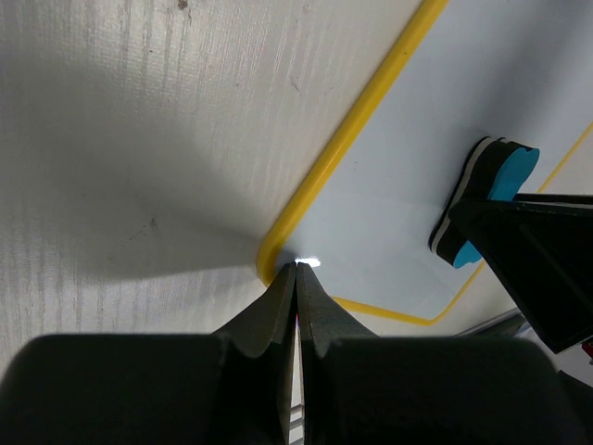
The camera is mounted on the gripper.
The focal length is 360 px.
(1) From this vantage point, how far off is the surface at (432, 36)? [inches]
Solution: 5
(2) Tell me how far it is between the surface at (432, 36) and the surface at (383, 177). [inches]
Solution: 2
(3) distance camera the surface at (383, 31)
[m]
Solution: 0.12
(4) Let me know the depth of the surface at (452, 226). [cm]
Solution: 20
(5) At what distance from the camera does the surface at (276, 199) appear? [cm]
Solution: 13
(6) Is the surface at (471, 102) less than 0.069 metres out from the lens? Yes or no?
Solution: No.
